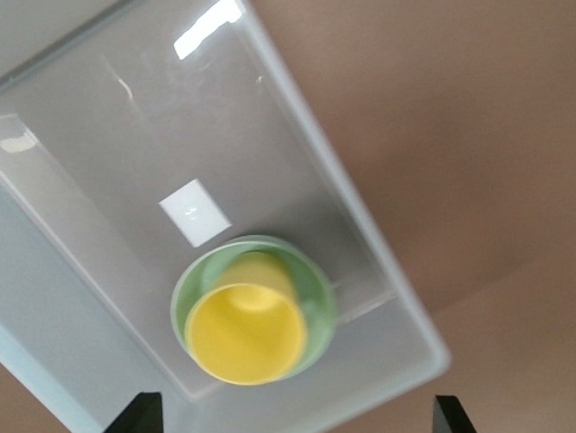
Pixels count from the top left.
The spot at (336,85): more than 40 centimeters from the lens or not? Answer yes or no. No.
From the camera, how far is the small white label? Tell me briefly. The small white label sits about 36.7 centimeters away.
